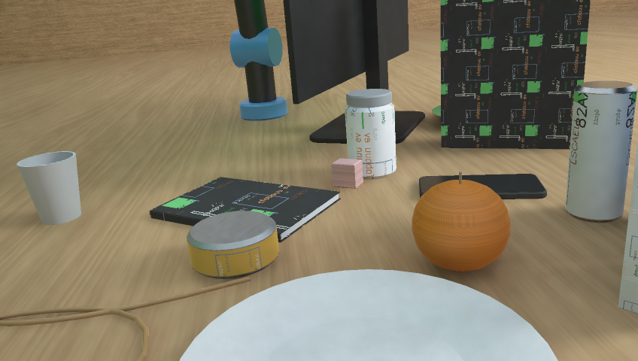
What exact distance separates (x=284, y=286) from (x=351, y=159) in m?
0.30

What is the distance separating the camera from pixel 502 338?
13.55 inches

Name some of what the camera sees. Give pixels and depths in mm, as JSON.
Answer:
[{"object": "can", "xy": [232, 244], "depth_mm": 465}, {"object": "cup", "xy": [53, 186], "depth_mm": 621}]

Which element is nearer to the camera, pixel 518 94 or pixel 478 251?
pixel 478 251

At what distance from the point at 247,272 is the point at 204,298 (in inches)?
1.84

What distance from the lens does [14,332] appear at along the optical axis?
420mm

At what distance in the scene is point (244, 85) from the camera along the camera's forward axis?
1674 millimetres

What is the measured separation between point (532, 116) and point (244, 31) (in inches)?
23.86

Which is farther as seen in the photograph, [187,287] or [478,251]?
[187,287]

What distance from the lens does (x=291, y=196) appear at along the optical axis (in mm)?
639

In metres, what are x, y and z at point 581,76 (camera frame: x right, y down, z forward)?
(0.363, -0.144, 0.726)

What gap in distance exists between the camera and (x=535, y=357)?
320 millimetres

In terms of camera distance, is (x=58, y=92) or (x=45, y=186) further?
(x=58, y=92)

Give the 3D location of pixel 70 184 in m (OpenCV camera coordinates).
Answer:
(-0.300, 0.005, 0.636)

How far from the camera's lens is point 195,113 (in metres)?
1.28

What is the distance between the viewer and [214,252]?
46.5 centimetres

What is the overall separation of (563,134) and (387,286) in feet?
1.57

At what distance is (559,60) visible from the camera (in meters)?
0.73
